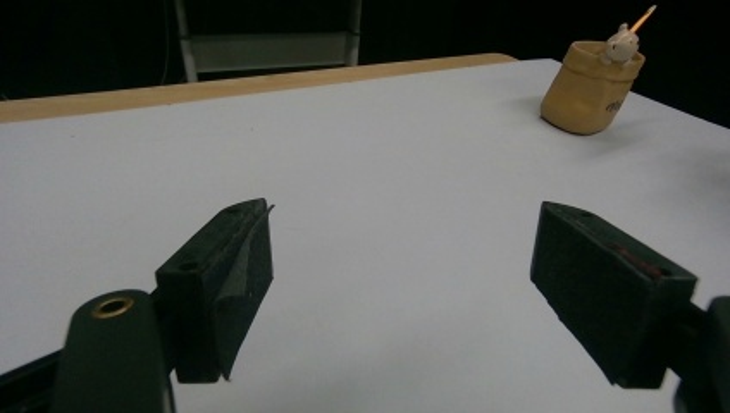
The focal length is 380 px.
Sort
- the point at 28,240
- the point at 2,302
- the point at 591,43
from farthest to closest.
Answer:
the point at 591,43
the point at 28,240
the point at 2,302

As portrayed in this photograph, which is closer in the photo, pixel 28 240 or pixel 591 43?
pixel 28 240

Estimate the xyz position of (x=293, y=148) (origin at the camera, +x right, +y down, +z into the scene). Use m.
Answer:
(-0.062, -0.050, 0.322)

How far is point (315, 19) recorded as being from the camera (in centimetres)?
171.0

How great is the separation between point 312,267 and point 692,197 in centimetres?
34.3

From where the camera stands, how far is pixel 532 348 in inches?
7.62

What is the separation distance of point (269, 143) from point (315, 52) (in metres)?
1.64

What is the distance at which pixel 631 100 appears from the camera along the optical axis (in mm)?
511

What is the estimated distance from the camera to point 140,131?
316 mm

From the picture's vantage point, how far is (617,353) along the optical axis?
73 millimetres

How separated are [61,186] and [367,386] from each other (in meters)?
0.24

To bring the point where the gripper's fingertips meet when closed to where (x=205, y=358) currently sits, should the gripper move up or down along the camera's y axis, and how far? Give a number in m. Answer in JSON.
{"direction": "down", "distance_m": 0.021}

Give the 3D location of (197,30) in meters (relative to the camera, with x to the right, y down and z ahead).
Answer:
(-0.675, -0.710, 1.490)

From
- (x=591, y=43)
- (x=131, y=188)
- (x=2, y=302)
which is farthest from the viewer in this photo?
(x=591, y=43)

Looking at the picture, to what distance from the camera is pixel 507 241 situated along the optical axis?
0.842 ft

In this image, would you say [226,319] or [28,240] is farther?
[28,240]

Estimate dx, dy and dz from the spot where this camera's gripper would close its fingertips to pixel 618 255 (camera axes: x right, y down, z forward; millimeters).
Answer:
(40, 2, -42)

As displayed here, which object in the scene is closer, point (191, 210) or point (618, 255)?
point (618, 255)

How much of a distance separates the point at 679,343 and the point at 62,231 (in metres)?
0.28

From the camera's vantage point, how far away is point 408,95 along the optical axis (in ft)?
1.46

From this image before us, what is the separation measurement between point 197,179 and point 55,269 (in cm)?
10.1

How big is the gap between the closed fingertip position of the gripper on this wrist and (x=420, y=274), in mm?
119

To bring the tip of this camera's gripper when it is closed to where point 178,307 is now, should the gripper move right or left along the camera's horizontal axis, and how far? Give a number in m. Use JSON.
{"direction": "left", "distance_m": 0.043}

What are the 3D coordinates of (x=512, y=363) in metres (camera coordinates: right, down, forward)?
(0.073, 0.078, 0.185)

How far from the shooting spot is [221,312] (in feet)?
0.23

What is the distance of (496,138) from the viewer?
1.241ft

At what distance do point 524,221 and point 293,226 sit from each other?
168mm
